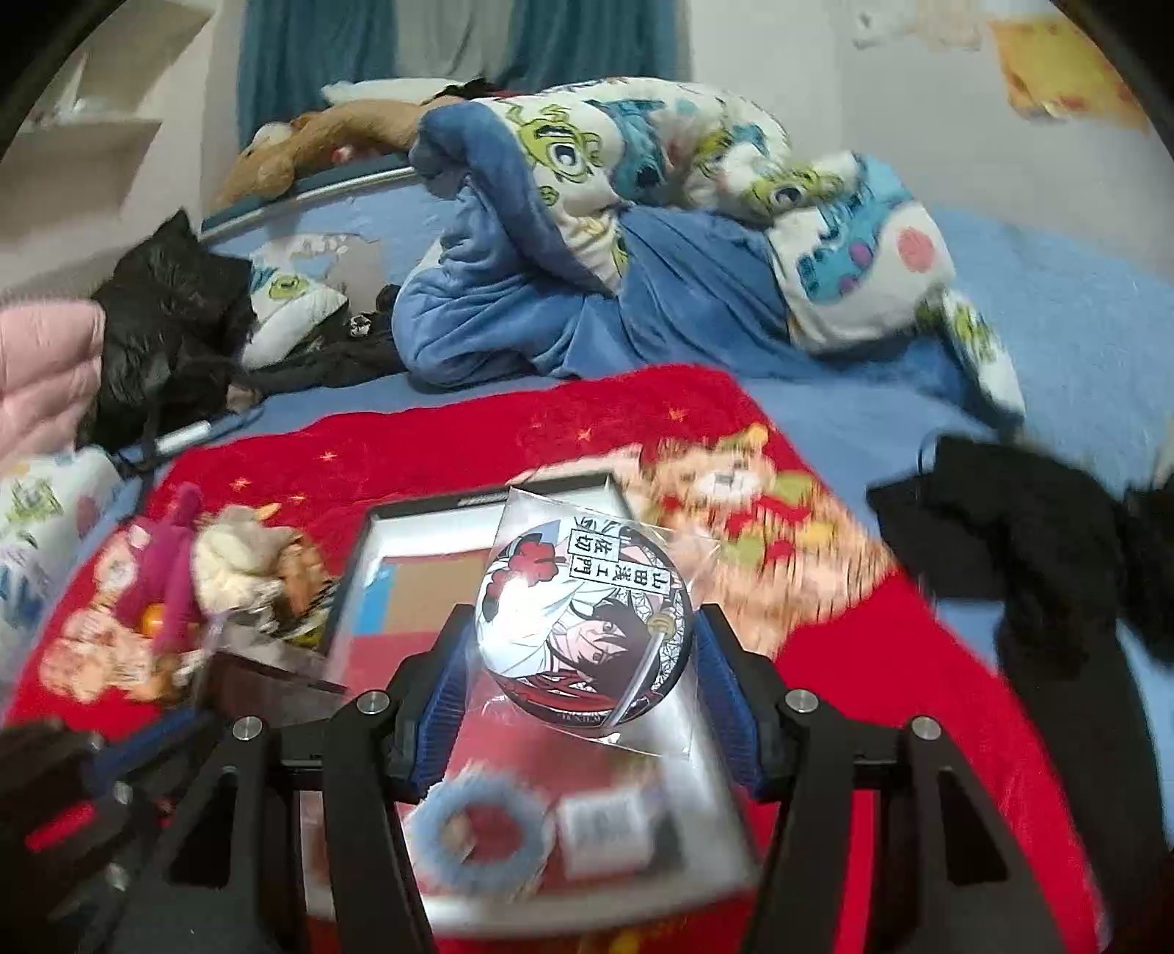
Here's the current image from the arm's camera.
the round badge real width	55 mm
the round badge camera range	107 mm
